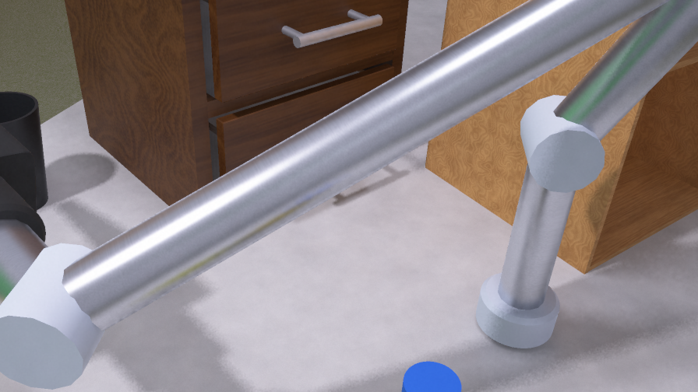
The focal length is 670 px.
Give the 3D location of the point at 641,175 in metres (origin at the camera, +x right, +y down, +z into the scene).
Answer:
(0.355, -0.025, 0.818)

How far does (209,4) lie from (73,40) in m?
0.279

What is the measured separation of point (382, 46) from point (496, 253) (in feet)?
0.823

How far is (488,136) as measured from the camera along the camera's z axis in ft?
2.348

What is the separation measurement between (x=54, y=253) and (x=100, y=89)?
0.441 m

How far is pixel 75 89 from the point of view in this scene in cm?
235.9

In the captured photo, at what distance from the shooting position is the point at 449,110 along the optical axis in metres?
0.358

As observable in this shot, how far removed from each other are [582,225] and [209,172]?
1.192 feet

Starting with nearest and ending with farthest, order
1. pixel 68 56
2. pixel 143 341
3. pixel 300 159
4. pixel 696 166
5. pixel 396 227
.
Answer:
pixel 300 159
pixel 143 341
pixel 396 227
pixel 696 166
pixel 68 56

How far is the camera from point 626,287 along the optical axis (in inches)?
25.67

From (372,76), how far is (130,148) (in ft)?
0.919

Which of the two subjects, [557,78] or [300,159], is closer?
[300,159]

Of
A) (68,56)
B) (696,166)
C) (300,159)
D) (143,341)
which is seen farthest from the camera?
(68,56)

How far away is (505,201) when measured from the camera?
2.376ft

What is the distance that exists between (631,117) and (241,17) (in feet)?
1.130

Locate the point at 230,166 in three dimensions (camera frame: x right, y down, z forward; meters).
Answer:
(-0.114, -0.029, 0.653)

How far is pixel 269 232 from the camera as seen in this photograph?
362mm

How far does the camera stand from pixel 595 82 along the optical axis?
46.1cm

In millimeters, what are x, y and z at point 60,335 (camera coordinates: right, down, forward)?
(-139, 67, 323)

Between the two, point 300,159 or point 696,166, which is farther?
point 696,166

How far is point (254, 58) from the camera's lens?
613 millimetres

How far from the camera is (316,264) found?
0.657 meters
